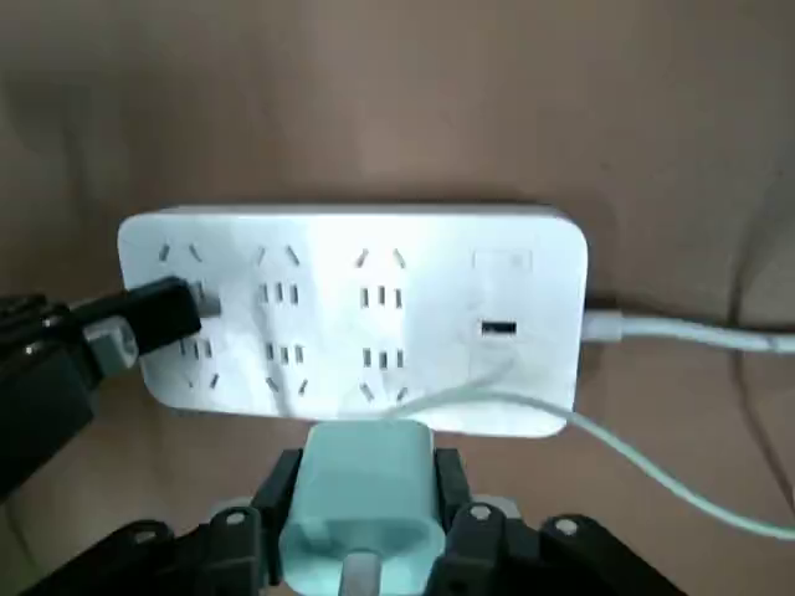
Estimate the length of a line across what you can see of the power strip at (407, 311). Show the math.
Actual span ≈ 14.7 cm
Endpoints: (202, 313), (582, 310)
Span in the image = √((582 − 202)² + (313 − 310)²) = 380 px
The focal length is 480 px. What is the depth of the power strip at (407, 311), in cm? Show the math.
Depth = focal length × actual span / span in the image = 480 × 14.7 / 380 = 18.6 cm
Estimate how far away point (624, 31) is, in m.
0.168
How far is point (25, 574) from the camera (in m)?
0.301
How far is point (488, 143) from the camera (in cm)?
18.5
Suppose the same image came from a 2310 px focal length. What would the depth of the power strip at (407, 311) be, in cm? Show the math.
Depth = focal length × actual span / span in the image = 2310 × 14.7 / 380 = 89.4 cm
